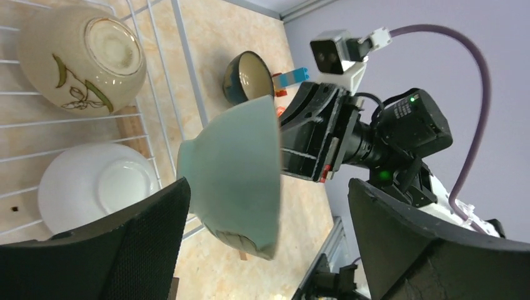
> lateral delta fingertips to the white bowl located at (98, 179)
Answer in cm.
left: 15.8 cm
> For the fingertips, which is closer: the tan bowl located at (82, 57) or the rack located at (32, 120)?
the tan bowl
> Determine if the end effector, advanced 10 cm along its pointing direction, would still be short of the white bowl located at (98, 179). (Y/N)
N
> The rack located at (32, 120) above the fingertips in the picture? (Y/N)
Y
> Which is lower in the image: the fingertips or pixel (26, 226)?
pixel (26, 226)
